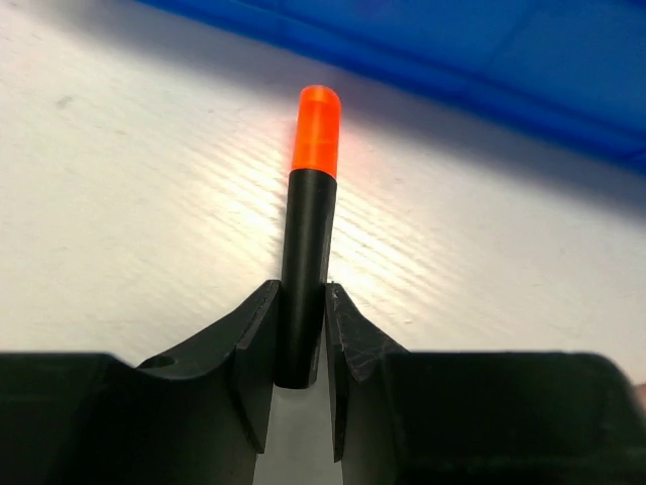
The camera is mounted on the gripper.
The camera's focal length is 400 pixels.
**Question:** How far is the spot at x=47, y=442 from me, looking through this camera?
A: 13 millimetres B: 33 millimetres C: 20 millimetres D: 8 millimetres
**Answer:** B: 33 millimetres

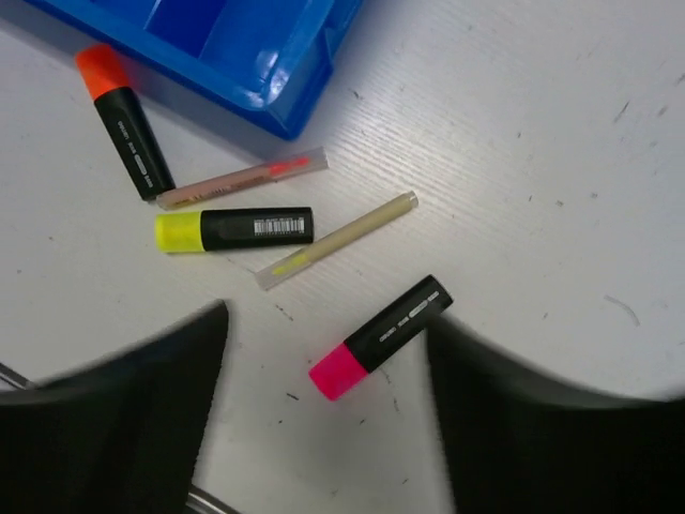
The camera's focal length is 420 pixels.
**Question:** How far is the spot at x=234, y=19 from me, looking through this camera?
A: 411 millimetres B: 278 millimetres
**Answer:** B: 278 millimetres

